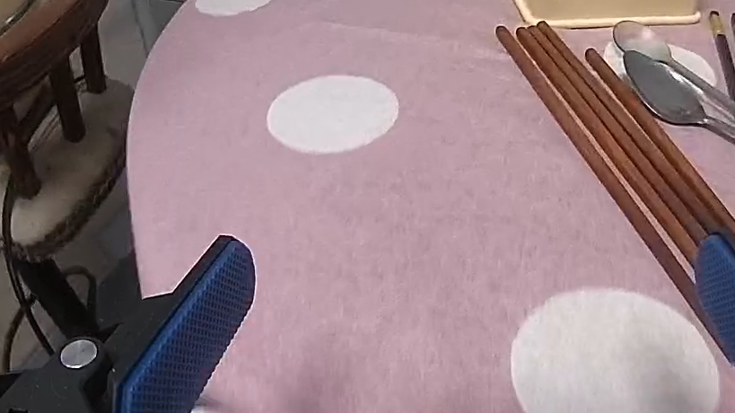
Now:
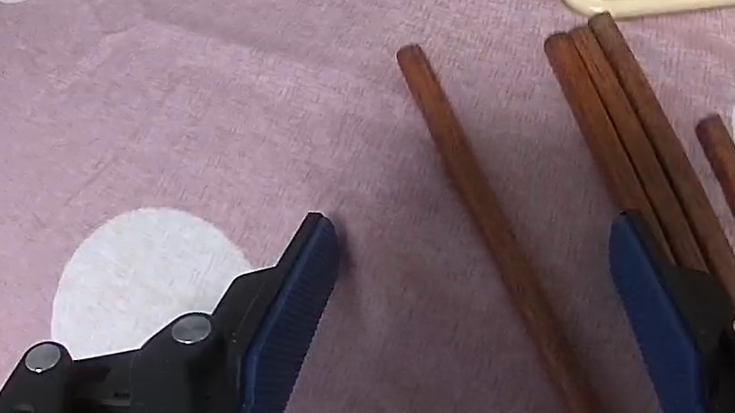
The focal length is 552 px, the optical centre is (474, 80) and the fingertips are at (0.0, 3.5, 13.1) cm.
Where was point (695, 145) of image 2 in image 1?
[583, 57]
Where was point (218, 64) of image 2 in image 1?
[369, 34]
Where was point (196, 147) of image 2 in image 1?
[362, 57]
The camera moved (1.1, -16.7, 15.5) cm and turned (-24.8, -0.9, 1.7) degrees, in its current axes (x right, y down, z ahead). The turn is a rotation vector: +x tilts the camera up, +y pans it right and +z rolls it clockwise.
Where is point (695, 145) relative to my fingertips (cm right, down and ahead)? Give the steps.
Same point in image 1: (583, 57)
Lens distortion: small
With the camera's turn undone = (583, 57) rotated by (24.8, 0.9, -1.7) degrees = (602, -208)
Shift in y = -208 − 145 = -353 px
Pixels from centre = -208 − 80 = -288 px
Depth = (focal length × move down − pixels from centre × move ahead) / shift = (552 × (-16.7) − (-288) × 15.5) / (-353) = (-9218.4 − (-4464)) / (-353) = -4754.4 / (-353) = 13.5 cm
Right of the camera ≈ 5.8 cm
Down from the camera ≈ 1.7 cm
Offset = (right, down, depth) − fingertips = (5.8, 1.7, 13.5) − (0.0, 3.5, 13.1) = (5.8, -1.8, 0.4) cm
If I closed now, would that point be between the fingertips? no
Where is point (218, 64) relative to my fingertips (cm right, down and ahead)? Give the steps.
Same point in image 1: (369, 34)
Lens distortion: noticeable, but triangulation still works here
With the camera's turn undone = (369, 34) rotated by (24.8, 0.9, -1.7) degrees = (358, -229)
Shift in y = -229 − 64 = -293 px
Pixels from centre = -229 − 80 = -309 px
Depth = (focal length × move down − pixels from centre × move ahead) / shift = (552 × (-16.7) − (-309) × 15.5) / (-293) = (-9218.4 − (-4789.5)) / (-293) = -4428.9 / (-293) = 15.1 cm
Right of the camera ≈ -7.6 cm
Down from the camera ≈ -0.5 cm
Offset = (right, down, depth) − fingertips = (-7.6, -0.5, 15.1) − (0.0, 3.5, 13.1) = (-7.6, -4.0, 2.0) cm
If I closed now, would that point be between the fingertips? no
